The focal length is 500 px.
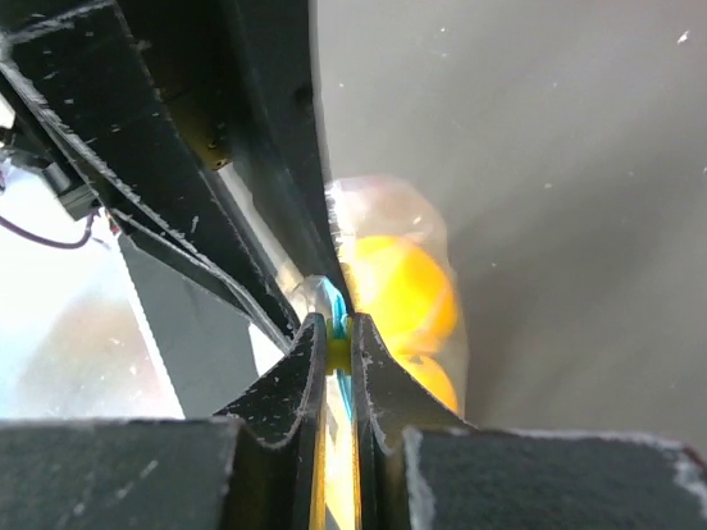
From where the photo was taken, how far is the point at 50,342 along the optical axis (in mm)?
609

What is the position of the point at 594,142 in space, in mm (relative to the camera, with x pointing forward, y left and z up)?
(294, -143, 73)

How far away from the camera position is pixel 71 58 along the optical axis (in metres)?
0.090

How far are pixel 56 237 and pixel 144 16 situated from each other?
2.115ft

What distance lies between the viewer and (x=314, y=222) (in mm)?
142

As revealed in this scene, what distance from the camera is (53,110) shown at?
93mm

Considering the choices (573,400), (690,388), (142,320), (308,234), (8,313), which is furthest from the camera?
(8,313)

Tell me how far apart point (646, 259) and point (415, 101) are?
19.2 cm

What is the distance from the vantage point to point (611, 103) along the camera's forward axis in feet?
0.958

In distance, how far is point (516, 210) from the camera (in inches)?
12.40

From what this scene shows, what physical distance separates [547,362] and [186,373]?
316 millimetres

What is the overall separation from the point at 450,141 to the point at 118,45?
282mm

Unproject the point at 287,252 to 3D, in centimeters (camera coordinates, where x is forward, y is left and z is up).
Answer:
(16.4, 2.1, 0.4)

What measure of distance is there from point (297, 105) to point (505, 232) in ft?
0.728

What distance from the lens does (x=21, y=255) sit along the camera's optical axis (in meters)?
0.696

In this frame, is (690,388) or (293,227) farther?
(690,388)

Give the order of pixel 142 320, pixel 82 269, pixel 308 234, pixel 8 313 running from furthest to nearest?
pixel 8 313 > pixel 82 269 > pixel 142 320 > pixel 308 234

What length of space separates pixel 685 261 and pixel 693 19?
0.449 ft

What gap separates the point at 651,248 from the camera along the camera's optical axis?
26.9 cm

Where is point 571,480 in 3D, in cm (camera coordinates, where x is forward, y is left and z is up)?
(3.2, -1.4, -1.4)

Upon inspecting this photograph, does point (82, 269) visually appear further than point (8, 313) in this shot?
No

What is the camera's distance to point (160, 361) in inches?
18.91

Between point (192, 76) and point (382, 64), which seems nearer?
point (192, 76)
